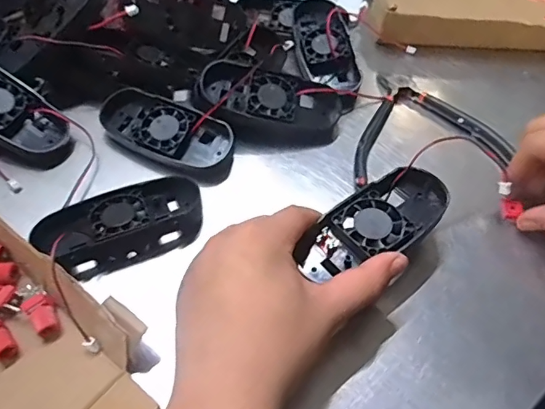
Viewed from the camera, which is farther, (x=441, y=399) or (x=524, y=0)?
(x=524, y=0)

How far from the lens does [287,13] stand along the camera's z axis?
18.19 inches

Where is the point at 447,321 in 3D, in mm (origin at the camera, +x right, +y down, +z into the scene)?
(111, 75, 299)

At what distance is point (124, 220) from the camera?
316 mm

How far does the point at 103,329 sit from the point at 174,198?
109 mm

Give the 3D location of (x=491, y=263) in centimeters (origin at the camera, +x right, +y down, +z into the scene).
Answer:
(15.0, 4.0, 32.3)

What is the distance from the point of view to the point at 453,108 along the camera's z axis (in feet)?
1.32

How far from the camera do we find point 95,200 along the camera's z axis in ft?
1.09

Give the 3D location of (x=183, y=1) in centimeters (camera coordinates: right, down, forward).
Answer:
(-8.2, -18.6, 42.4)

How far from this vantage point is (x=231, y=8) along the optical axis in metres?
0.44

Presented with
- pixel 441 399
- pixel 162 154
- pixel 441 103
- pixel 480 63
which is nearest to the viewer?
pixel 441 399

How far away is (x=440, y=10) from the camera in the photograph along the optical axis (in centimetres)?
55.5

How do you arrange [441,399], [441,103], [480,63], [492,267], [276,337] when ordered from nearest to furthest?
[276,337], [441,399], [492,267], [441,103], [480,63]

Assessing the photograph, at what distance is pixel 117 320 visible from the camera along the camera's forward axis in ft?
0.86

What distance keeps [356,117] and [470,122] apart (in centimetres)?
9.4

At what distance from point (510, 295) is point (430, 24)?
268 millimetres

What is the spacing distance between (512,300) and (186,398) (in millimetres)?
218

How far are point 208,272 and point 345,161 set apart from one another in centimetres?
18.0

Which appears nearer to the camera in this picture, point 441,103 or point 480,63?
point 441,103

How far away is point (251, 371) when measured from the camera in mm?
221

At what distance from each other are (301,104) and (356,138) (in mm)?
55

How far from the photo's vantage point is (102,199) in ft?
1.09

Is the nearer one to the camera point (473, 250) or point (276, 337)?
point (276, 337)
